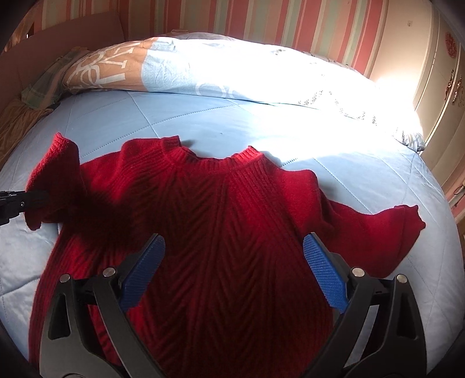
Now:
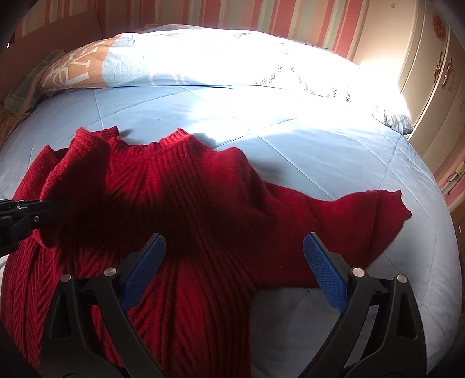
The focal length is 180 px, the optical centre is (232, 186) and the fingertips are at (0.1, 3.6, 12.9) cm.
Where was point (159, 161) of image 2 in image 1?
[239, 177]
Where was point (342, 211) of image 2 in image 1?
[382, 223]
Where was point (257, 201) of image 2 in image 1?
[325, 215]
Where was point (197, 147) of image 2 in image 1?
[270, 165]
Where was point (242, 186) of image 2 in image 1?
[318, 204]
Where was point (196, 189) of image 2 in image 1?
[277, 205]
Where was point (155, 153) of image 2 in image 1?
[233, 169]
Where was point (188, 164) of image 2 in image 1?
[266, 182]
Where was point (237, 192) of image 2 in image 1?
[315, 208]
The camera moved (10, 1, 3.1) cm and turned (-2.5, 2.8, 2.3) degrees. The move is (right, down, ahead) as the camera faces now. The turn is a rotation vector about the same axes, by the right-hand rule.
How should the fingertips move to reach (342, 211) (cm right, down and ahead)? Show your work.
Same point in image 1: (382, 223)
Lens distortion: too large to triangulate
Depth ≈ 20.8 cm
Right of the camera ≈ 14.8 cm
Down from the camera ≈ 3.4 cm
Offset = (right, down, depth) - fingertips = (14.8, 3.4, 20.8) - (0.1, 3.6, 12.9) = (14.7, -0.2, 7.9) cm
Would the fingertips close on that exact spot? no
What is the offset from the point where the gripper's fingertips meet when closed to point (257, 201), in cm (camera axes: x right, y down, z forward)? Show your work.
Same point in image 1: (325, 215)
Lens distortion: too large to triangulate
Depth ≈ 21.9 cm
Right of the camera = (x - centre x) * depth / focal length = (257 - 232) * 21.9 / 180 = 3.0 cm
Down from the camera = (y - centre y) * depth / focal length = (201 - 186) * 21.9 / 180 = 1.8 cm
Offset = (right, down, depth) - fingertips = (3.0, 1.8, 21.9) - (0.1, 3.6, 12.9) = (2.9, -1.8, 9.0) cm
Would the fingertips close on that exact spot? no
